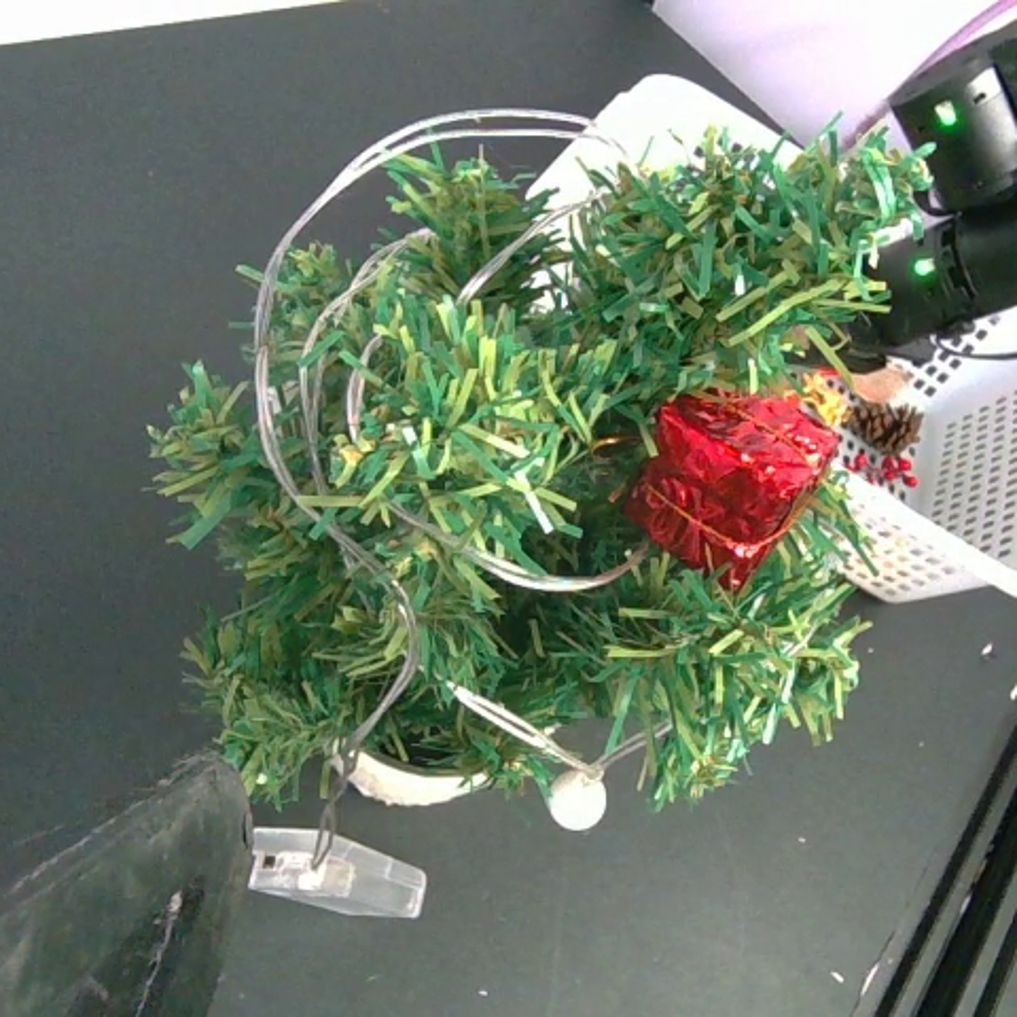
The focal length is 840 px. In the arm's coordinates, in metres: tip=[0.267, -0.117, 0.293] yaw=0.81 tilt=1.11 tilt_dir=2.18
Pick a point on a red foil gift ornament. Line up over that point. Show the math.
Red foil gift ornament: pixel (742, 460)
Going straight down, the gripper lands at: (359, 1007)
Gap right in the image: about 0.032 m
Gap up in the image: about 0.080 m
Image right, in the arm's axes = (cos(yaw), sin(yaw)) = (cos(0.81), sin(0.81)) = (0.689, 0.724)
Image up, in the arm's axes = (-sin(yaw), cos(yaw)) = (-0.724, 0.689)
Move = gap right * image right + gap up * image up = 0.032 * (0.689, 0.724) + 0.080 * (-0.724, 0.689) = (-0.036, 0.078) m
Target = tip + move = (0.267, -0.117) + (-0.036, 0.078) = (0.231, -0.039) m
Length of the move = sqrt((-0.036)^2 + 0.078^2) = 0.086 m
Lined up to begin with (within 0.02 m)? 0.086 >= 0.02, so no
